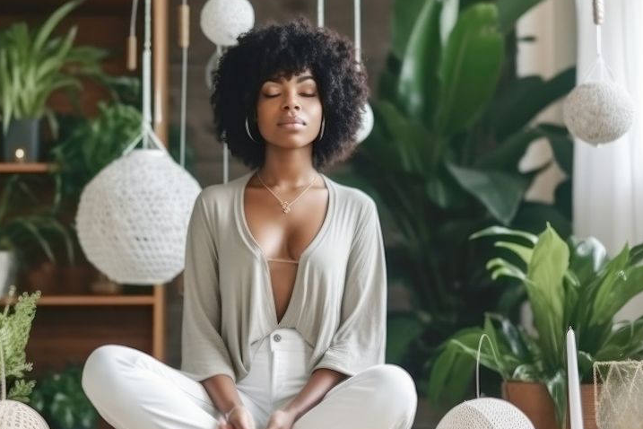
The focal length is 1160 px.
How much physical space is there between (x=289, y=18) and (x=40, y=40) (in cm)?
100

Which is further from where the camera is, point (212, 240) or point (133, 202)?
point (133, 202)

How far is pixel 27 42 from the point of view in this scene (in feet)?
13.2

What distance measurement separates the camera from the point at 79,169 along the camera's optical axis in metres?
4.01

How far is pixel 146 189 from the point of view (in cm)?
344

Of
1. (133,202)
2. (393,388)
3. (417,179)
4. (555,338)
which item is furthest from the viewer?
(417,179)

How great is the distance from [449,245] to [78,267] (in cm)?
135

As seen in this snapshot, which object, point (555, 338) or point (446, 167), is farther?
point (446, 167)

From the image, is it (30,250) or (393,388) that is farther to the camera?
(30,250)

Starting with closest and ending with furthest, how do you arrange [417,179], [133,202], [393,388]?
[393,388] → [133,202] → [417,179]

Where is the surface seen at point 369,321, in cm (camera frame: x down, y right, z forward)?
(24, 10, 254)

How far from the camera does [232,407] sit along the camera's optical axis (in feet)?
7.79

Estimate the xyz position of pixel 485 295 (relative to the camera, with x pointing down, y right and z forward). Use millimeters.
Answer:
(288, 581, 4132)

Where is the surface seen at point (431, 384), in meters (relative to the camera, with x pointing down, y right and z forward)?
(0.48, 0.31, 3.28)

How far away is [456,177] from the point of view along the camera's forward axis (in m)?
3.81

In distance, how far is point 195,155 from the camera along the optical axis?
4.52 m

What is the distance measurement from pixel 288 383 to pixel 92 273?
1.88 meters

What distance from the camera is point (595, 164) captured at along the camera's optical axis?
3750mm

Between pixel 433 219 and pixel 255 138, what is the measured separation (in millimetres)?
1598

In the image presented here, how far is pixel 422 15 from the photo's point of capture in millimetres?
3985

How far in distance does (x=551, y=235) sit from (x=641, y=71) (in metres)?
1.13

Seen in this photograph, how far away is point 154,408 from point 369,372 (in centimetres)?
44

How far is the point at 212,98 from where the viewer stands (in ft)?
9.17
